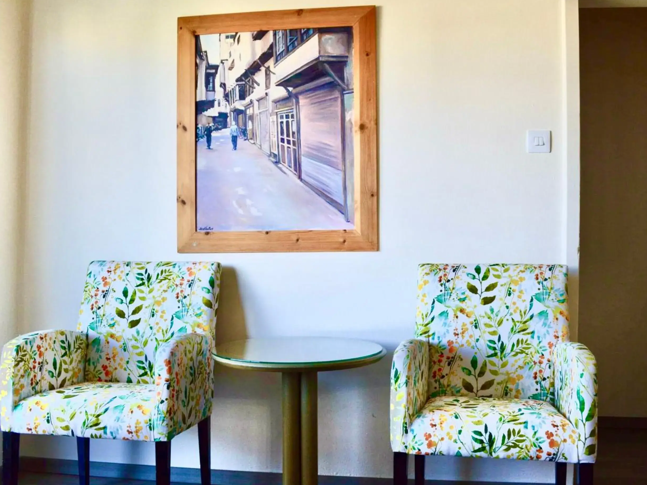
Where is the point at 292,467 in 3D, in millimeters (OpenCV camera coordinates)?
(-107, 783, 2216)

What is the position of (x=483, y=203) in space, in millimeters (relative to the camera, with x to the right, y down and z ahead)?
(655, -161, 2571)

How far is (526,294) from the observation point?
7.69 feet

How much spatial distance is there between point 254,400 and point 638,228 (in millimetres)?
2316

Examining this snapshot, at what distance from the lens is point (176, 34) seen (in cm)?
281

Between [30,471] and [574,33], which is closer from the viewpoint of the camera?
[574,33]

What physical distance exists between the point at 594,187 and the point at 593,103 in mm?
470

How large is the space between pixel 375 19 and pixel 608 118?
1.66 meters

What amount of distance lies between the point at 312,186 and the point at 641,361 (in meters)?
2.17

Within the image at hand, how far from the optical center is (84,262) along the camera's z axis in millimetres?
2899

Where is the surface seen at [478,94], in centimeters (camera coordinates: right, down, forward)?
(63, -61, 258)

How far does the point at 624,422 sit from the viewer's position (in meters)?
3.47

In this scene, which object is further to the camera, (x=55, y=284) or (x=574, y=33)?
(x=55, y=284)

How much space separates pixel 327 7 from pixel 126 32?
907 millimetres

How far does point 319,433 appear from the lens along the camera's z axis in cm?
264

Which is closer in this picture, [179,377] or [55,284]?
[179,377]

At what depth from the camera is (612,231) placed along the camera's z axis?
350 centimetres

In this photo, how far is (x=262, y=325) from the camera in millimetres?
2714

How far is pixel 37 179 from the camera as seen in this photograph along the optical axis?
2941 millimetres

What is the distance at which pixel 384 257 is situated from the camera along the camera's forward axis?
263 cm

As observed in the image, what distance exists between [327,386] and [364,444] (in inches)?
11.0
